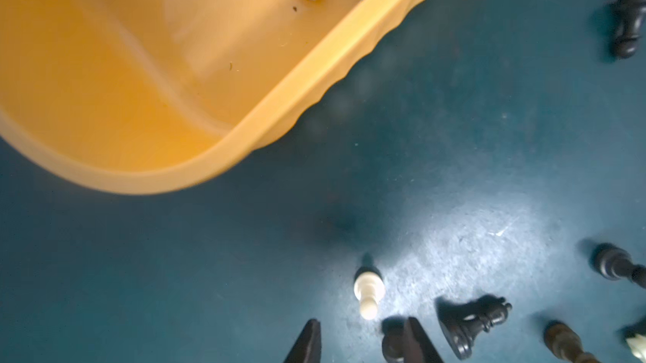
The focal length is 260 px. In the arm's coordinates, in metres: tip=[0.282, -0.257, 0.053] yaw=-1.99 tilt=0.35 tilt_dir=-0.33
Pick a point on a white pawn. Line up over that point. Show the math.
White pawn: at (367, 285)
Spot straight below the gripper: (363, 291)
Error right in the picture ≈ 0.002 m
Error up in the picture ≈ 0.003 m
Picture right, in the arm's axes = (cos(yaw), sin(yaw)) = (cos(-1.99), sin(-1.99)) = (-0.407, -0.913)
Picture up, in the arm's axes = (-sin(yaw), cos(yaw)) = (0.913, -0.407)
Move = error right · picture right + error up · picture up = 0.002 · (-0.407, -0.913) + 0.003 · (0.913, -0.407) = (0.002, -0.003) m
New position = tip + move = (0.282, -0.257) + (0.002, -0.003) = (0.284, -0.260) m
Distance to move = √(0.002² + (-0.003)²) = 0.004 m
Lined up to begin with (within 0.02 m)? 0.004 < 0.02, so yes
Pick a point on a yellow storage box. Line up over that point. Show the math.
Yellow storage box: at (158, 71)
Spot straight below the gripper: (363, 291)
Error right in the picture ≈ -0.098 m
Error up in the picture ≈ 0.103 m
Picture right, in the arm's axes = (cos(yaw), sin(yaw)) = (cos(-1.99), sin(-1.99)) = (-0.407, -0.913)
Picture up, in the arm's axes = (-sin(yaw), cos(yaw)) = (0.913, -0.407)
Move = error right · picture right + error up · picture up = -0.098 · (-0.407, -0.913) + 0.103 · (0.913, -0.407) = (0.134, 0.048) m
New position = tip + move = (0.282, -0.257) + (0.134, 0.048) = (0.416, -0.209) m
Distance to move = √(0.134² + 0.048²) = 0.142 m
Lined up to begin with (within 0.02 m)? 0.142 ≥ 0.02, so no
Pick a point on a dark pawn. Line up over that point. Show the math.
Dark pawn: at (561, 339)
Spot straight below the gripper: (363, 291)
Error right in the picture ≈ 0.101 m
Error up in the picture ≈ -0.024 m
Picture right, in the arm's axes = (cos(yaw), sin(yaw)) = (cos(-1.99), sin(-1.99)) = (-0.407, -0.913)
Picture up, in the arm's axes = (-sin(yaw), cos(yaw)) = (0.913, -0.407)
Move = error right · picture right + error up · picture up = 0.101 · (-0.407, -0.913) + (-0.024) · (0.913, -0.407) = (-0.063, -0.082) m
New position = tip + move = (0.282, -0.257) + (-0.063, -0.082) = (0.219, -0.339) m
Distance to move = √((-0.063)² + (-0.082)²) = 0.103 m
Lined up to begin with (within 0.02 m)? 0.103 ≥ 0.02, so no
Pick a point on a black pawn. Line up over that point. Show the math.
Black pawn: at (638, 3)
Spot straight below the gripper: (363, 291)
Error right in the picture ≈ 0.116 m
Error up in the picture ≈ 0.123 m
Picture right, in the arm's axes = (cos(yaw), sin(yaw)) = (cos(-1.99), sin(-1.99)) = (-0.407, -0.913)
Picture up, in the arm's axes = (-sin(yaw), cos(yaw)) = (0.913, -0.407)
Move = error right · picture right + error up · picture up = 0.116 · (-0.407, -0.913) + 0.123 · (0.913, -0.407) = (0.065, -0.156) m
New position = tip + move = (0.282, -0.257) + (0.065, -0.156) = (0.347, -0.413) m
Distance to move = √(0.065² + (-0.156)²) = 0.169 m
Lined up to begin with (within 0.02 m)? 0.169 ≥ 0.02, so no
